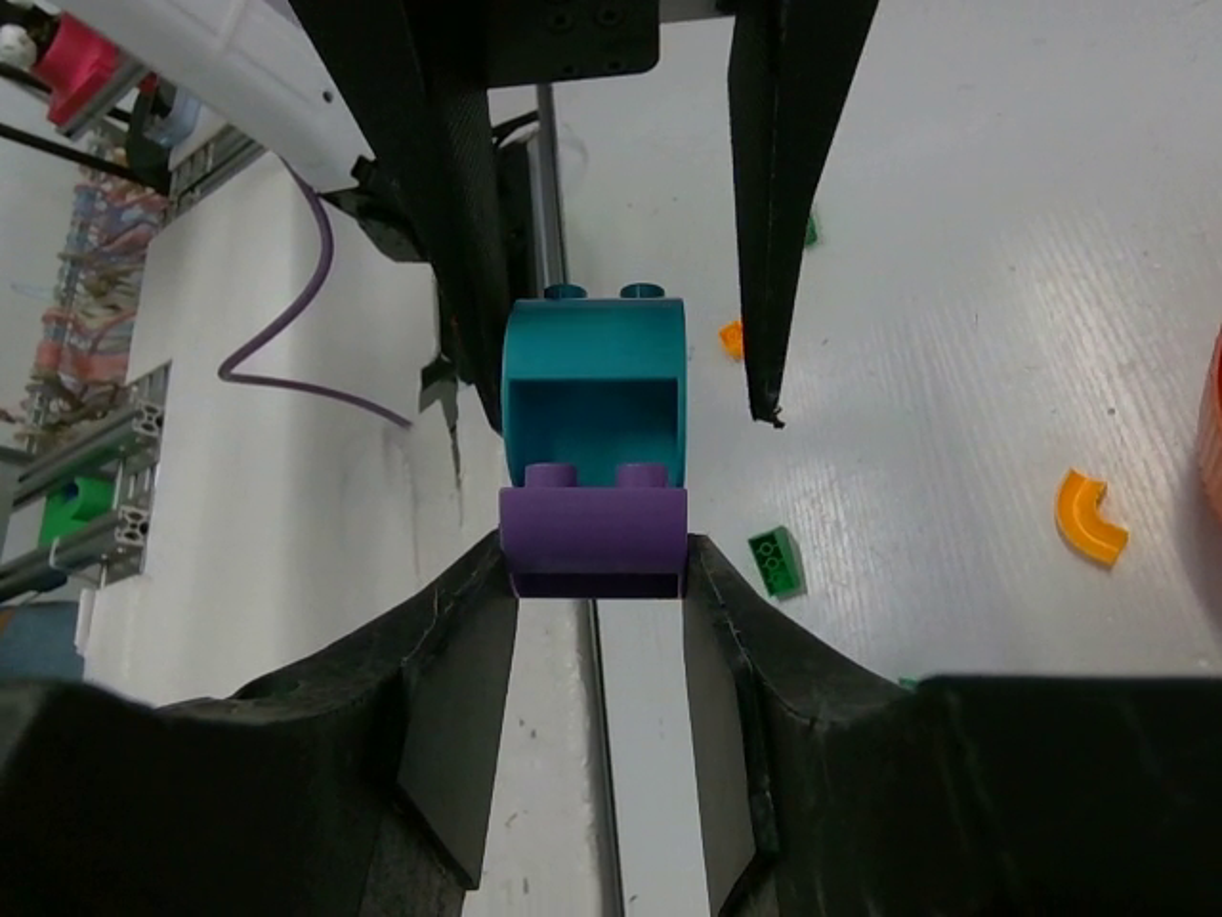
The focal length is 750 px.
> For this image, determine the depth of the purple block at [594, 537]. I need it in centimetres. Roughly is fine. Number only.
12
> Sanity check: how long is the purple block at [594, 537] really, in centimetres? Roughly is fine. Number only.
3
